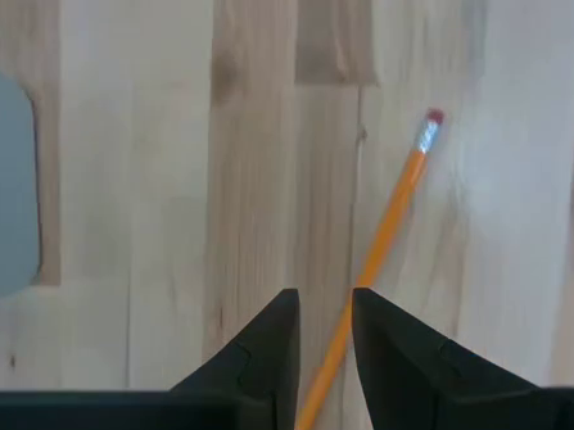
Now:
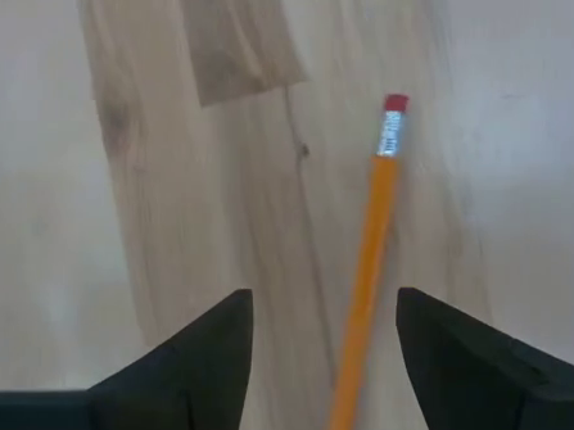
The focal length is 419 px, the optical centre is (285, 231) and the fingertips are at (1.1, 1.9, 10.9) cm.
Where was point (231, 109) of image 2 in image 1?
[318, 93]
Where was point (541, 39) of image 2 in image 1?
[537, 95]
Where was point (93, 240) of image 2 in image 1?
[182, 168]
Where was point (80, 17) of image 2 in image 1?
out of view
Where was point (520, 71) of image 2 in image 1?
[519, 113]
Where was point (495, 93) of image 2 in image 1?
[496, 126]
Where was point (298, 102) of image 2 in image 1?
[367, 98]
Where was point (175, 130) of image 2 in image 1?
[270, 97]
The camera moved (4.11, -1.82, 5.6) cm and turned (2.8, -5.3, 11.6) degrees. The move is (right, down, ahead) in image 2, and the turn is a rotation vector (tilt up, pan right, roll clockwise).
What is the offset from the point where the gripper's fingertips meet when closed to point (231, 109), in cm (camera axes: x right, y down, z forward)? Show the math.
In image 1: (318, 93)
Lens distortion: small
Corrected for the turn = (318, 93) rotated by (-2.8, 5.3, -11.6) degrees = (330, 107)
Shift in x = 330 - 231 = 99 px
Pixels from centre = 330 - 285 = 45 px
Depth = (focal length * move right - pixels from centre * move ahead) / shift = (419 * 4.11 - 45 * 5.6) / 99 = (1722.09 - 252) / 99 = 1470.09 / 99 = 14.8 cm
Right of the camera = (x - centre x) * depth / focal length = (231 - 285) * 14.8 / 419 = -1.9 cm
Down from the camera = (y - centre y) * depth / focal length = (109 - 231) * 14.8 / 419 = -4.3 cm
Offset = (right, down, depth) - fingertips = (-1.9, -4.3, 14.8) - (1.1, 1.9, 10.9) = (-3.0, -6.2, 3.9) cm
Between the fingers? no
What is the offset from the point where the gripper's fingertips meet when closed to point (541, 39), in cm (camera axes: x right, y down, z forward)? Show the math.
In image 1: (537, 95)
Lens distortion: small
Corrected for the turn = (537, 95) rotated by (-2.8, 5.3, -11.6) degrees = (555, 56)
Shift in y = 56 - 39 = 17 px
Pixels from centre = 56 - 231 = -175 px
Depth = (focal length * move down - pixels from centre * move ahead) / shift = (419 * (-1.82) - (-175) * 5.6) / 17 = (-762.58 - (-980)) / 17 = 217.42 / 17 = 12.8 cm
Right of the camera: about 7.9 cm
Down from the camera: about -6.0 cm
Offset = (right, down, depth) - fingertips = (7.9, -6.0, 12.8) - (1.1, 1.9, 10.9) = (6.8, -7.9, 1.9) cm
Between the fingers? no
